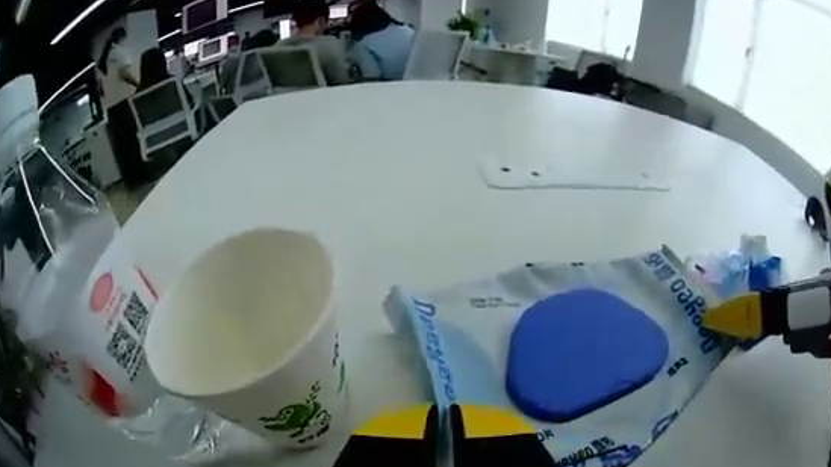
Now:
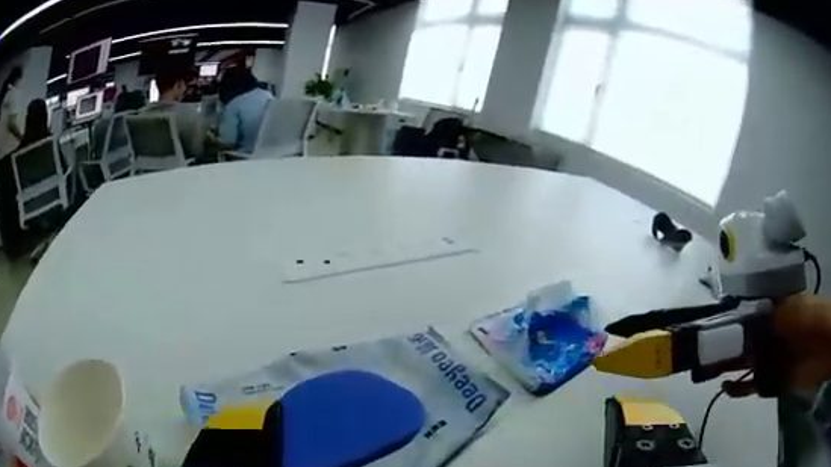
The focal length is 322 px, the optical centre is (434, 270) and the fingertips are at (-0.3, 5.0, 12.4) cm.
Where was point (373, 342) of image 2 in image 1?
[608, 261]
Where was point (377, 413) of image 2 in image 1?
[623, 342]
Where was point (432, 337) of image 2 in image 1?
[669, 260]
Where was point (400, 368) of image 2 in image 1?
[641, 293]
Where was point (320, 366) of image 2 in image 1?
[557, 282]
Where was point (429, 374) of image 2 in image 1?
[669, 304]
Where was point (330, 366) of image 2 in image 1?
[569, 283]
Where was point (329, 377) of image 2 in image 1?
[570, 295]
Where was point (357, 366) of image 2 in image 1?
[598, 286]
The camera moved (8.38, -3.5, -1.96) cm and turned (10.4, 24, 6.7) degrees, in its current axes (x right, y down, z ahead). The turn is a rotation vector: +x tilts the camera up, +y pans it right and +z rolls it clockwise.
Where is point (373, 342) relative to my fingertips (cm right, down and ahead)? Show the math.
Match in image 1: (608, 261)
Lens distortion: too large to triangulate
Depth ≈ 26.3 cm
Right of the camera ≈ -5.2 cm
Down from the camera ≈ 6.1 cm
From the fingertips = (right, down, depth) − fingertips = (-5.2, 6.1, 26.3) − (-0.3, 5.0, 12.4) = (-4.9, 1.1, 13.9) cm
Between the fingers? no
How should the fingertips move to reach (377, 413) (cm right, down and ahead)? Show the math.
Match in image 1: (623, 342)
Lens distortion: too large to triangulate
Depth ≈ 20.4 cm
Right of the camera ≈ -3.9 cm
Down from the camera ≈ 9.9 cm
From the fingertips = (right, down, depth) − fingertips = (-3.9, 9.9, 20.4) − (-0.3, 5.0, 12.4) = (-3.6, 4.9, 8.0) cm
Between the fingers? no
